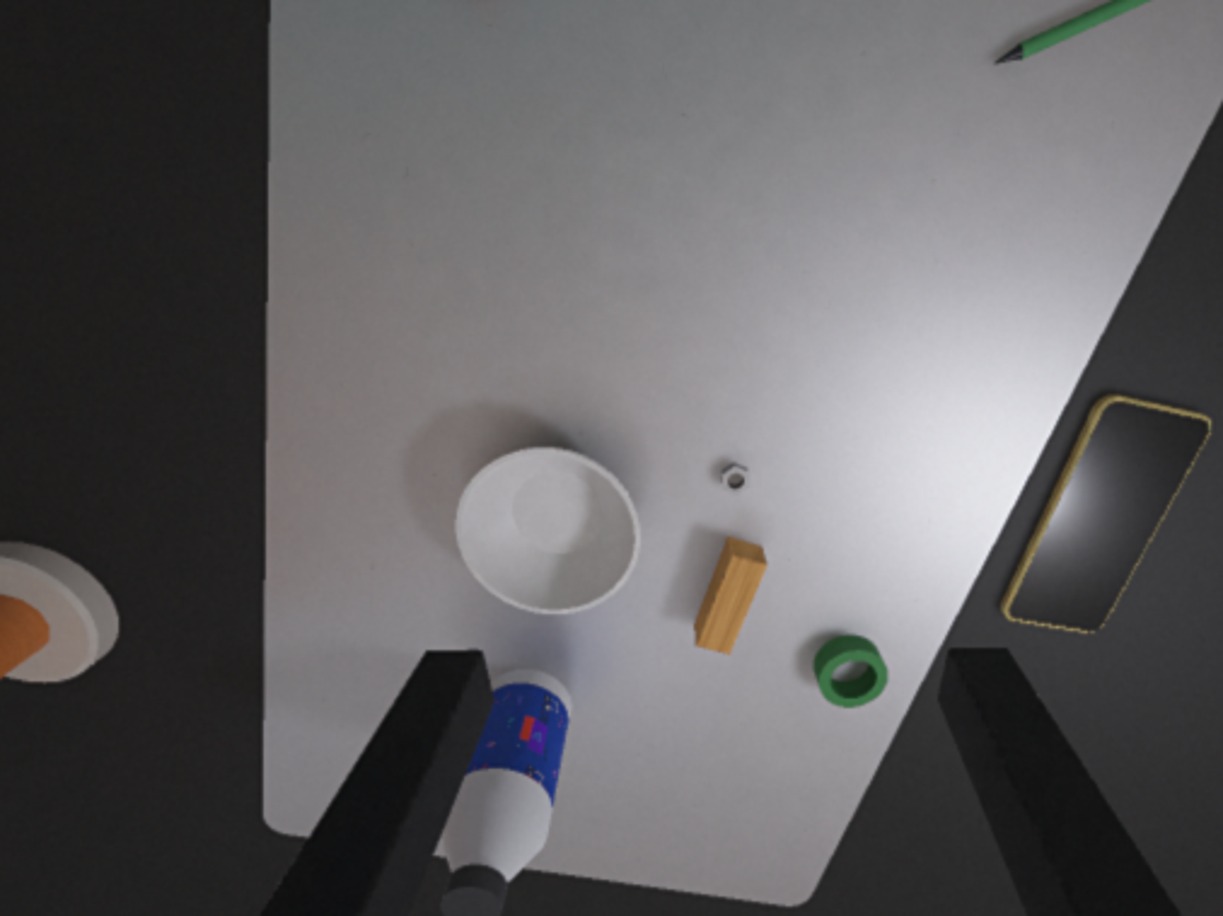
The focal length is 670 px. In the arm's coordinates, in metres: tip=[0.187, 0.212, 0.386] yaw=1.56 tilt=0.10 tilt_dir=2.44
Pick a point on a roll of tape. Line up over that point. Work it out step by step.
Roll of tape: at (859, 685)
Where the gripper would land: (678, 358)
Error right in the image ≈ 0.120 m
Error up in the image ≈ -0.226 m
Image right, in the arm's axes = (cos(yaw), sin(yaw)) = (cos(1.56), sin(1.56)) = (0.011, 1.000)
Image up, in the arm's axes = (-sin(yaw), cos(yaw)) = (-1.000, 0.011)
Move = error right × image right + error up × image up = 0.120 × (0.011, 1.000) + (-0.226) × (-1.000, 0.011) = (0.227, 0.118) m
Goal = tip + move = (0.187, 0.212) + (0.227, 0.118) = (0.414, 0.330) m
Distance to move = √(0.227² + 0.118²) = 0.256 m
Lined up before the move (within 0.02 m)? 0.256 ≥ 0.02, so no
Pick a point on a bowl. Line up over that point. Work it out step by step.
Bowl: at (547, 530)
Where the gripper would land: (678, 358)
Error right in the image ≈ -0.083 m
Error up in the image ≈ -0.101 m
Image right, in the arm's axes = (cos(yaw), sin(yaw)) = (cos(1.56), sin(1.56)) = (0.011, 1.000)
Image up, in the arm's axes = (-sin(yaw), cos(yaw)) = (-1.000, 0.011)
Move = error right × image right + error up × image up = -0.083 × (0.011, 1.000) + (-0.101) × (-1.000, 0.011) = (0.100, -0.084) m
Goal = tip + move = (0.187, 0.212) + (0.100, -0.084) = (0.287, 0.128) m
Distance to move = √(0.100² + (-0.084)²) = 0.131 m
Lined up before the move (within 0.02 m)? 0.131 ≥ 0.02, so no
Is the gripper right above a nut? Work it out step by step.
Nut: at (735, 487)
Where the gripper would land: (678, 358)
Error right in the image ≈ 0.033 m
Error up in the image ≈ -0.076 m
Image right, in the arm's axes = (cos(yaw), sin(yaw)) = (cos(1.56), sin(1.56)) = (0.011, 1.000)
Image up, in the arm's axes = (-sin(yaw), cos(yaw)) = (-1.000, 0.011)
Move = error right × image right + error up × image up = 0.033 × (0.011, 1.000) + (-0.076) × (-1.000, 0.011) = (0.076, 0.032) m
Goal = tip + move = (0.187, 0.212) + (0.076, 0.032) = (0.263, 0.244) m
Distance to move = √(0.076² + 0.032²) = 0.082 m
Lined up (within 0.02 m)? 0.082 ≥ 0.02, so no
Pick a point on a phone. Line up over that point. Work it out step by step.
Phone: at (1103, 513)
Where the gripper would land: (678, 358)
Error right in the image ≈ 0.264 m
Error up in the image ≈ -0.099 m
Image right, in the arm's axes = (cos(yaw), sin(yaw)) = (cos(1.56), sin(1.56)) = (0.011, 1.000)
Image up, in the arm's axes = (-sin(yaw), cos(yaw)) = (-1.000, 0.011)
Move = error right × image right + error up × image up = 0.264 × (0.011, 1.000) + (-0.099) × (-1.000, 0.011) = (0.102, 0.263) m
Goal = tip + move = (0.187, 0.212) + (0.102, 0.263) = (0.289, 0.475) m
Distance to move = √(0.102² + 0.263²) = 0.282 m
Lined up before the move (within 0.02 m)? 0.282 ≥ 0.02, so no
